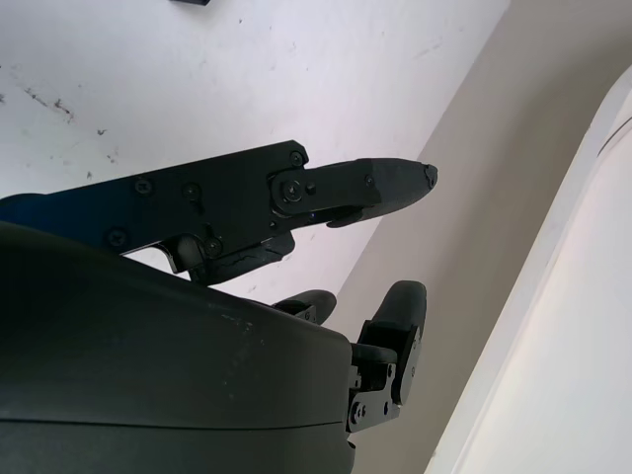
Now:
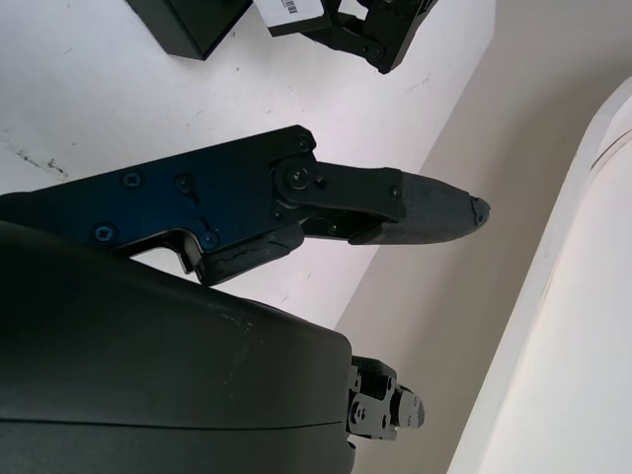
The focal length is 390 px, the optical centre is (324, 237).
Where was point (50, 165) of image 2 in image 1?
[57, 105]
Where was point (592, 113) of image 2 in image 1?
[610, 84]
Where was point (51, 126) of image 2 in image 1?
[57, 66]
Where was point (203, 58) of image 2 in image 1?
[205, 3]
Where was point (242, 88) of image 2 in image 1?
[246, 41]
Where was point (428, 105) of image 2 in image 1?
[438, 72]
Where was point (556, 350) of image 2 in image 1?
[557, 322]
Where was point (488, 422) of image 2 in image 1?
[484, 387]
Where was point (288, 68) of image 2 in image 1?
[293, 23]
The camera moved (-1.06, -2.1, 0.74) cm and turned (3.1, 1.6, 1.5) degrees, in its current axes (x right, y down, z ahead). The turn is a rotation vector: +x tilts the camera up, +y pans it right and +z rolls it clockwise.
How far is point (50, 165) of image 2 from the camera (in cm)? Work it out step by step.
Same point in image 1: (57, 105)
Lens distortion: small
Corrected for the turn = (57, 105) rotated by (-3.1, -1.6, -1.5) degrees = (42, 133)
Shift in y = 133 − 165 = -32 px
Pixels from centre = 133 − 237 = -104 px
Depth = (focal length × move down − pixels from centre × move ahead) / shift = (390 × (-2.1) − (-104) × 0.74) / (-32) = (-819 − (-76.96)) / (-32) = -742.04 / (-32) = 23.2 cm
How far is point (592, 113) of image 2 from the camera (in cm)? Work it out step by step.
Same point in image 1: (610, 84)
Lens distortion: small
Corrected for the turn = (610, 84) rotated by (-3.1, -1.6, -1.5) degrees = (585, 104)
Shift in y = 104 − 113 = -9 px, too small to triangulate
Estimated depth ≈ 79.7 cm
